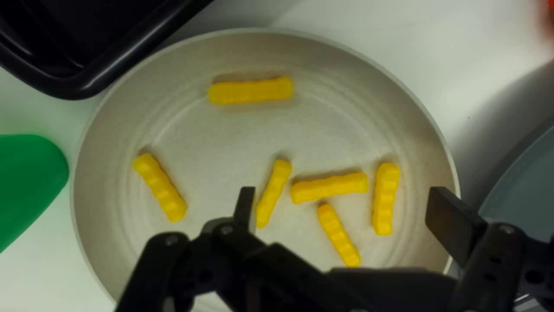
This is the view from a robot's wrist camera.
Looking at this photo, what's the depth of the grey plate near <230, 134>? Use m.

0.222

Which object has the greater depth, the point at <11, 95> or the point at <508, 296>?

point at <11, 95>

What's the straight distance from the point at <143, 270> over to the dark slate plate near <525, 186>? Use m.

0.242

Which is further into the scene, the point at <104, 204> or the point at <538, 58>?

point at <104, 204>

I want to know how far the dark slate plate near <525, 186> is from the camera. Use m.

0.217

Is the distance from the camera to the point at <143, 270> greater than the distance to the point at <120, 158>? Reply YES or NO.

NO

